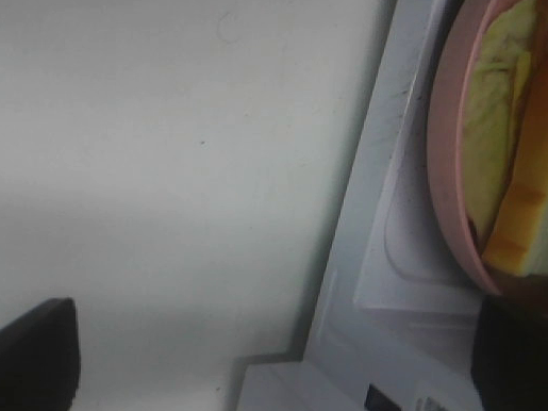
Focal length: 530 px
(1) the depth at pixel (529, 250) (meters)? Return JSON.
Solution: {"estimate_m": 0.258}
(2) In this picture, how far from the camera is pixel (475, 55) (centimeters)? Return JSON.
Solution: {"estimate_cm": 23.9}
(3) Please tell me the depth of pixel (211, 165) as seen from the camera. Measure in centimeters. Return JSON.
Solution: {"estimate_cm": 27.1}
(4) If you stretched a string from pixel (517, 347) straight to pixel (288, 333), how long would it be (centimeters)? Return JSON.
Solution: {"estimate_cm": 21.9}
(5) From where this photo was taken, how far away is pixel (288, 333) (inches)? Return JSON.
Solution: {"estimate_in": 12.3}
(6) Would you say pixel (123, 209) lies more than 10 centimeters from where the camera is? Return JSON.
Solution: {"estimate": true}
